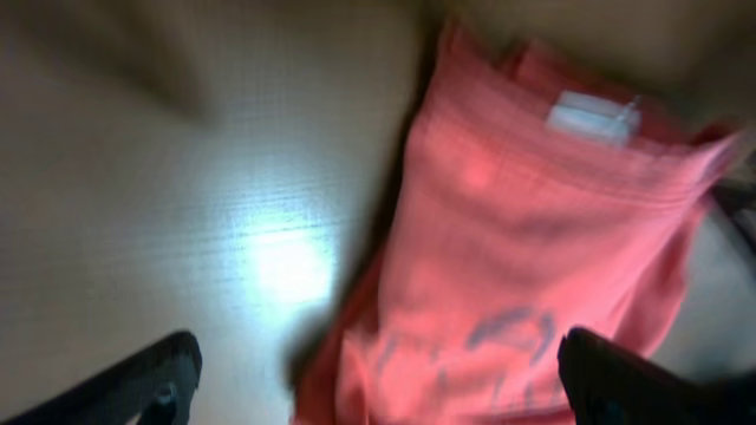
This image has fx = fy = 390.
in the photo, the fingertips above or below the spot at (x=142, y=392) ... above
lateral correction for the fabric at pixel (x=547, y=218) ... right
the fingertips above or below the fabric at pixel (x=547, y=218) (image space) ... below
